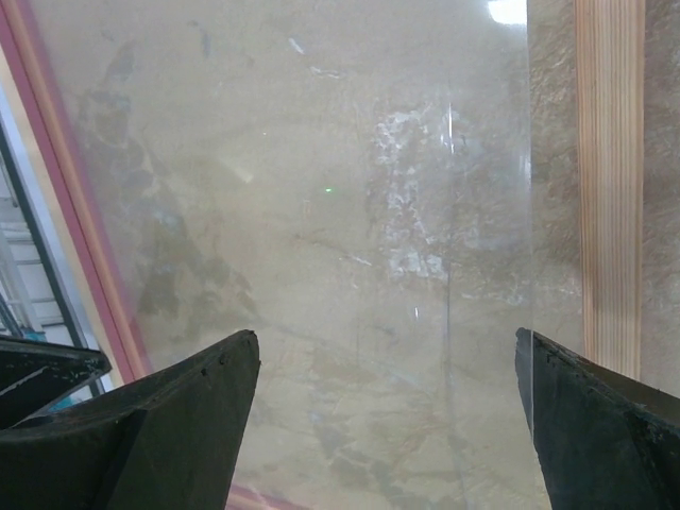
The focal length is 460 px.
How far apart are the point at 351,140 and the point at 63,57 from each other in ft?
0.65

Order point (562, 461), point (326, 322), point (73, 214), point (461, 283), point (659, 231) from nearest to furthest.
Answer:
point (562, 461) → point (659, 231) → point (461, 283) → point (326, 322) → point (73, 214)

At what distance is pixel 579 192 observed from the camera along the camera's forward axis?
0.16 meters

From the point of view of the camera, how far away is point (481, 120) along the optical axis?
172mm

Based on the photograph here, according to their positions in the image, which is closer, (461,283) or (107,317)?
(461,283)

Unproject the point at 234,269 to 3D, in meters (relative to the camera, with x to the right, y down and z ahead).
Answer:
(-0.059, 0.008, 0.272)

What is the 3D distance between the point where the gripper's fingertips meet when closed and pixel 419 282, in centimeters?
6.8

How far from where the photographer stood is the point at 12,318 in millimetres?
440

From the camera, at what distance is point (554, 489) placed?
10.7 centimetres

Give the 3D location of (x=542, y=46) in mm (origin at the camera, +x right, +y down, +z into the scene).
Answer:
(70, -73, 153)

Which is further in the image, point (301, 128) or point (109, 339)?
point (109, 339)

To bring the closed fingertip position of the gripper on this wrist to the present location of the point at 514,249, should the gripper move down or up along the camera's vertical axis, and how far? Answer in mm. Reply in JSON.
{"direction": "up", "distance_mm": 31}

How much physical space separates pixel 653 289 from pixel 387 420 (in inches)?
5.86

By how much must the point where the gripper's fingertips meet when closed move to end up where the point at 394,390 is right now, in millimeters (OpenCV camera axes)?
(14, 42, 91)

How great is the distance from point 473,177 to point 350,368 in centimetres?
12.4

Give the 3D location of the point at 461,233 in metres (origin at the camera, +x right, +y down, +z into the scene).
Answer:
(0.052, -0.009, 0.191)

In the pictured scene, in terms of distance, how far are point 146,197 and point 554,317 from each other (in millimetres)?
239

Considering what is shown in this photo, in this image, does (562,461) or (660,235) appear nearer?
(562,461)

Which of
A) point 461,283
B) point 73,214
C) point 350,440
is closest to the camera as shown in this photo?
point 461,283

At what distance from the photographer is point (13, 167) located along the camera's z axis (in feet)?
1.15

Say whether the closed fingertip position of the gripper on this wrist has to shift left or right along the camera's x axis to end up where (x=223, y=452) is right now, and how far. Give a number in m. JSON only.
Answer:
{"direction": "left", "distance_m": 0.044}

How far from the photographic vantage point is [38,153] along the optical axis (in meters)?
0.33

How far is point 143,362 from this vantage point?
0.36 metres

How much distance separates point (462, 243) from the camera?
192 mm

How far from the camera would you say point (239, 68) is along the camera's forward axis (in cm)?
22.5

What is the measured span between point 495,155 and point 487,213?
0.91 inches
